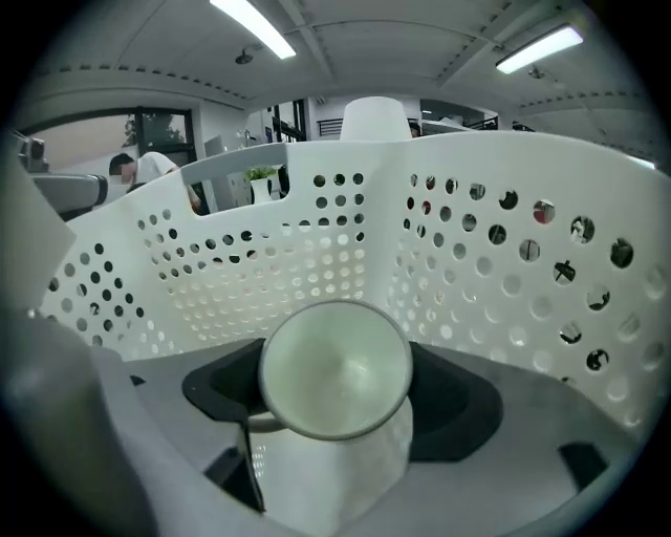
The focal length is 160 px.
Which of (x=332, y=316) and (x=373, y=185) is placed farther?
(x=373, y=185)

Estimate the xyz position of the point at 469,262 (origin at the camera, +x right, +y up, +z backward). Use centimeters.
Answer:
(6.8, 0.2, -6.7)

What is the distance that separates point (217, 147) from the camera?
1.731m

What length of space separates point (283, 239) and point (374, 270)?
3.54 inches

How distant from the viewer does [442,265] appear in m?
0.084

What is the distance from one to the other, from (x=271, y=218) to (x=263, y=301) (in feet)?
0.265

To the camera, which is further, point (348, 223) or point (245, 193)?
point (245, 193)

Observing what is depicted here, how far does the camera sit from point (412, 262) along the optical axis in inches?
4.43

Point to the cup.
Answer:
(337,370)

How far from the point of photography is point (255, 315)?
14.6 centimetres

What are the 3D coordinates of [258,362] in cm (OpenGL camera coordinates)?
(-3.9, -4.9, -6.8)

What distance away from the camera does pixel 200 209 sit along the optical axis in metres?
2.206

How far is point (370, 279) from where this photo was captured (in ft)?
0.517

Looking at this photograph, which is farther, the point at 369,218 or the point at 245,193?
the point at 245,193

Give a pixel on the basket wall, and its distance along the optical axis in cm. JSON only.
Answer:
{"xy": [314, 252], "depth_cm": 14.1}

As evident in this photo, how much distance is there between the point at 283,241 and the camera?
0.132m

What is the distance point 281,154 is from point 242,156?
0.089 feet

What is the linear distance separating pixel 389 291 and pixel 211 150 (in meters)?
3.157

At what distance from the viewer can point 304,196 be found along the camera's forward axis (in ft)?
0.362
